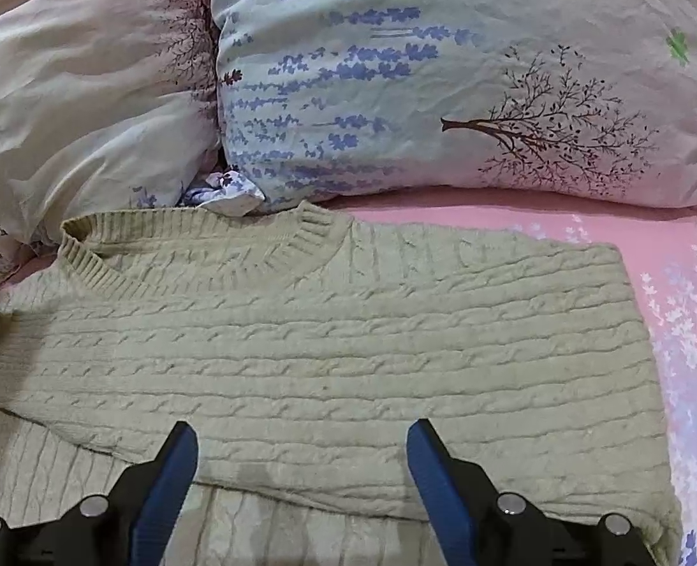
camera proximity the spot at pixel (449,167) vs the spot at pixel (439,327): The spot at pixel (439,327)
viewer distance to the spot at pixel (250,565): 111 mm
the spot at pixel (584,477)–the spot at pixel (303,307) distance: 147 mm
the spot at pixel (500,209) depth from viewpoint: 233 mm
farther from camera (the spot at pixel (584,477) vs the spot at pixel (303,307)): The spot at pixel (303,307)
the spot at pixel (560,141) observed depth: 192 mm
line length the spot at pixel (500,209) to the spot at pixel (560,141): 60 mm
